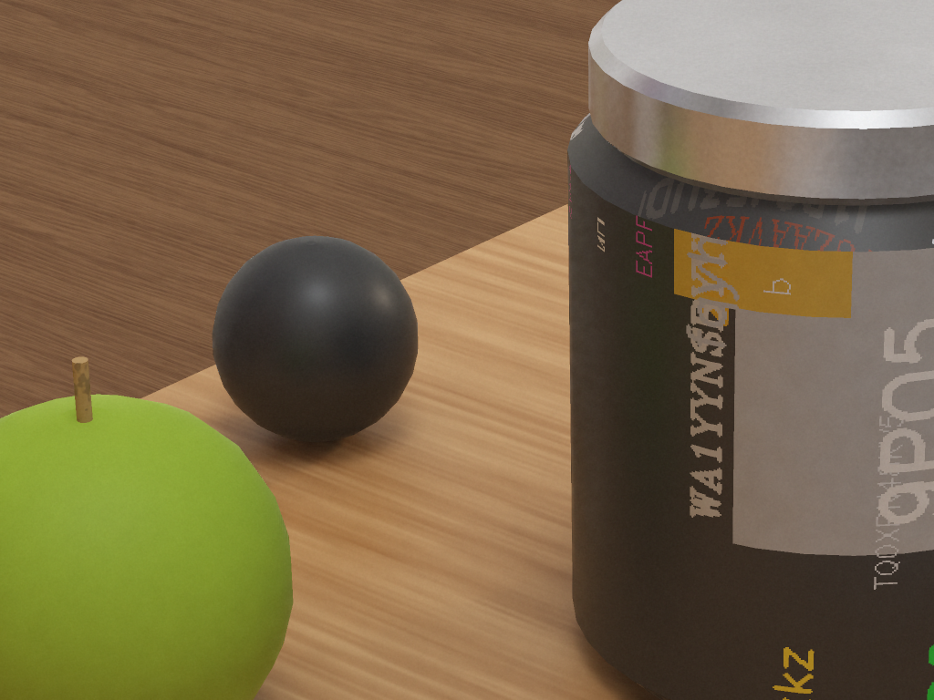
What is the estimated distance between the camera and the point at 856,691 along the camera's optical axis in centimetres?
49.4

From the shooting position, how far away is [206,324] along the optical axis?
9.158ft

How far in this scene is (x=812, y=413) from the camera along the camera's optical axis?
0.475 meters

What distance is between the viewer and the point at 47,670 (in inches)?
18.58

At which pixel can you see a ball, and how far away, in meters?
[315,338], 0.587 meters

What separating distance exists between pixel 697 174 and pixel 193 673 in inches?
4.23

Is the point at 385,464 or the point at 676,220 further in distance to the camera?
the point at 385,464

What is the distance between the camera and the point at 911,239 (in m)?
0.464

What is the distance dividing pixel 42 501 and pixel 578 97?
2.864m

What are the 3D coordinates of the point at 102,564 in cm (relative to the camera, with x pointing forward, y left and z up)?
(47.0, 5.5, -3.2)

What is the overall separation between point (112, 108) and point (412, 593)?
9.210 feet

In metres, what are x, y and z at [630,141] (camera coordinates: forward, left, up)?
(0.481, -0.025, 0.032)

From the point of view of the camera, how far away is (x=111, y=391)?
2667mm

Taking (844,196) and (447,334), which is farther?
(447,334)

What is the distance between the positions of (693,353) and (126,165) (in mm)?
2717

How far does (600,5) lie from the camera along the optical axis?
3.600 m

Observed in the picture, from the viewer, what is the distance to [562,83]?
11.019 feet

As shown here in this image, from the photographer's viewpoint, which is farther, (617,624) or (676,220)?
(617,624)
